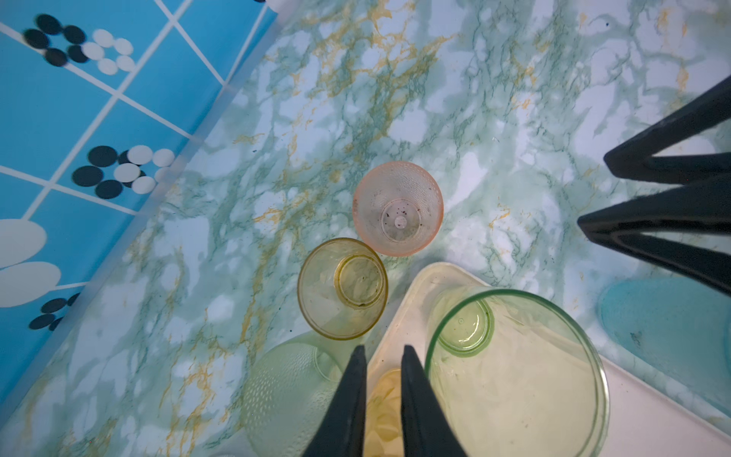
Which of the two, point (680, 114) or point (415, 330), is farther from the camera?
point (415, 330)

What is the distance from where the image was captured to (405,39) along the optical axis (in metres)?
0.322

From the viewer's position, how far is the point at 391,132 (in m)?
0.303

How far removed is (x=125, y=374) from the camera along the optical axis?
287 mm

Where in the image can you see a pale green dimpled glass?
[284, 392]

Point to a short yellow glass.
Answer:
[342,288]

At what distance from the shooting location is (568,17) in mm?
303

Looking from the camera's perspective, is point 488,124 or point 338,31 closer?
point 488,124

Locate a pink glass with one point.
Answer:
[397, 208]

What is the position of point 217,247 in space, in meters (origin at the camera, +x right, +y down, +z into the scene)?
(-0.189, 0.036, 0.302)

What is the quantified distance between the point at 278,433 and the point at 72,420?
0.303m

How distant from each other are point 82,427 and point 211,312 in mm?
178

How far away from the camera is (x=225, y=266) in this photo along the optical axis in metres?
0.297

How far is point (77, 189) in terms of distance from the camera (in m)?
0.289

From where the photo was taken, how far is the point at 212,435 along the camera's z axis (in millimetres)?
267

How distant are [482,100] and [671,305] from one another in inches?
9.19

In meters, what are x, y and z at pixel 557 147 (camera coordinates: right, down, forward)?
(0.196, -0.069, 0.278)

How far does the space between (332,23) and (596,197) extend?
1.210ft

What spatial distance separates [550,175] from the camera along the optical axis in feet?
0.900

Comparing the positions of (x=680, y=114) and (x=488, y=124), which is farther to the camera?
(x=488, y=124)
